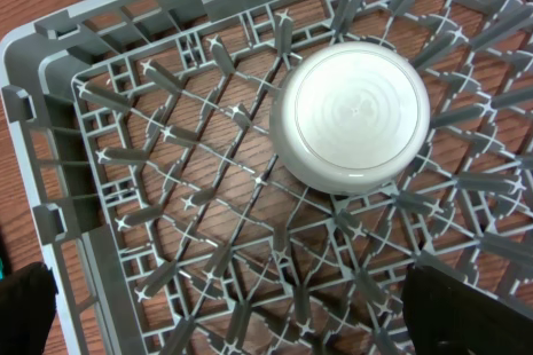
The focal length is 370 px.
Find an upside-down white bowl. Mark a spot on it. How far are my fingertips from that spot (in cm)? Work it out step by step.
Where the fingertips would meet: pixel (227, 283), depth: about 9.5 cm
Upside-down white bowl: pixel (352, 115), depth: about 25.2 cm
Ahead = object depth - fingertip depth = 25.2 - 9.5 = 15.7 cm
Right of the fingertips: about 8.4 cm
Down from the fingertips: about -5.7 cm
Distance = sqrt(ahead^2 + right^2 + down^2) = sqrt(15.7^2 + 8.4^2 + (-5.7)^2) = 18.7 cm
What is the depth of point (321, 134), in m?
0.254
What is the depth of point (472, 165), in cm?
32.0
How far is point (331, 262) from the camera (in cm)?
32.6
